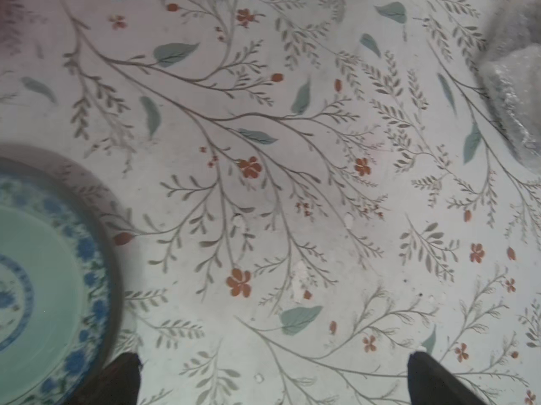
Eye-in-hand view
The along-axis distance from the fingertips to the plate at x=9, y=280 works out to 63 mm.
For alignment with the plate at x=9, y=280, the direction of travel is left.
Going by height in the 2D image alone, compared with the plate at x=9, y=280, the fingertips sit lower.
